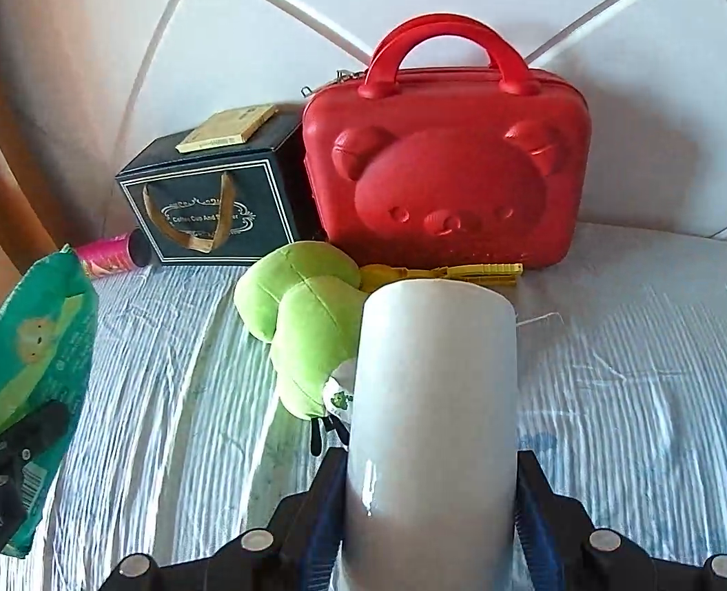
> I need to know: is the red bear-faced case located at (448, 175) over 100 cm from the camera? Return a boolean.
false
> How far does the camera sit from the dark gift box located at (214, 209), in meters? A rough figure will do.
0.54 m
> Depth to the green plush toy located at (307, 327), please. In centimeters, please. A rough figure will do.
37 cm
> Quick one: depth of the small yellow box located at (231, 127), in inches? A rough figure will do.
20 in
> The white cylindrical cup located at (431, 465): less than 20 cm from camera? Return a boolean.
true
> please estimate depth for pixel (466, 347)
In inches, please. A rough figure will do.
4 in
